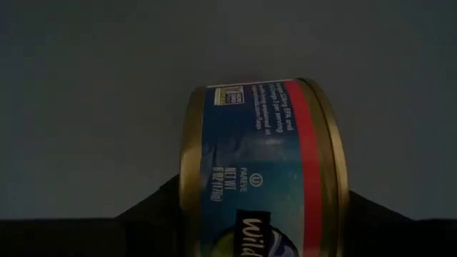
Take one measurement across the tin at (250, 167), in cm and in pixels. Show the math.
True span ≈ 5.0 cm
Endpoints: (181, 167), (345, 167)
Apparent span = 345 − 181 = 164 px
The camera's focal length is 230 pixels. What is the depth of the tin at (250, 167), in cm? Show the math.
Distance = focal length × true span ÷ apparent span = 230 × 5.0 ÷ 164 = 7.0 cm
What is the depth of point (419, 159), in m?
0.153
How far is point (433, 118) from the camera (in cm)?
14.6
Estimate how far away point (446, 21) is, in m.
0.131
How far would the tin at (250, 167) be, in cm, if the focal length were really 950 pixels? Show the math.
Distance = focal length × true span ÷ apparent span = 950 × 5.0 ÷ 164 = 29.0 cm
